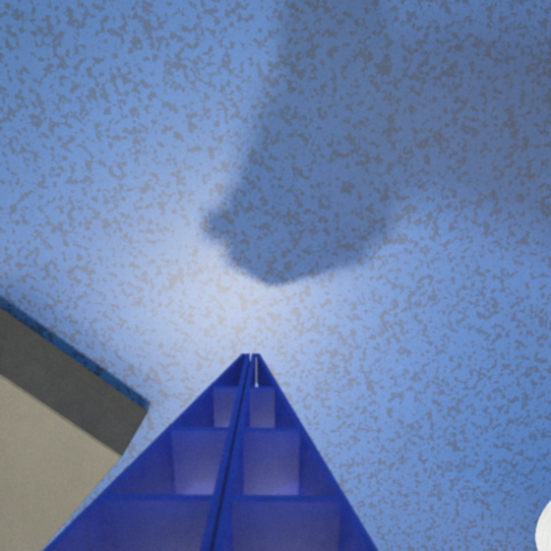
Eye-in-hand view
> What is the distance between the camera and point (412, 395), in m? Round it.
Approximately 0.23 meters
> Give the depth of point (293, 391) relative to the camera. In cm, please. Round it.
Approximately 23 centimeters
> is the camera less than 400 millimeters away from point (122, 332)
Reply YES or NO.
YES
